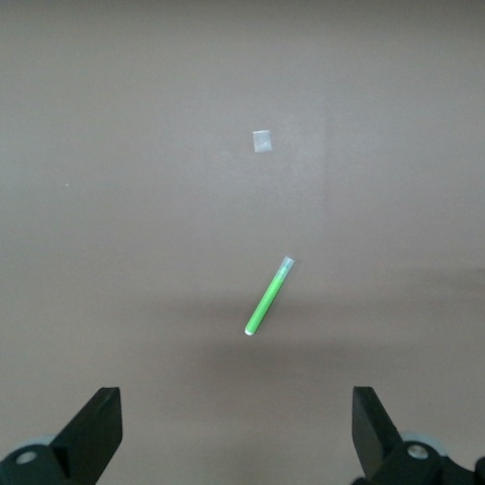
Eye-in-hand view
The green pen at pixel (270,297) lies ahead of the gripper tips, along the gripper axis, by 419 mm.
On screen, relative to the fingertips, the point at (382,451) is lower.
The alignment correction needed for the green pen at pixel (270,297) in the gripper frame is 21 mm right and 50 mm down.
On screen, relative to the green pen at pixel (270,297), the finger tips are lower.
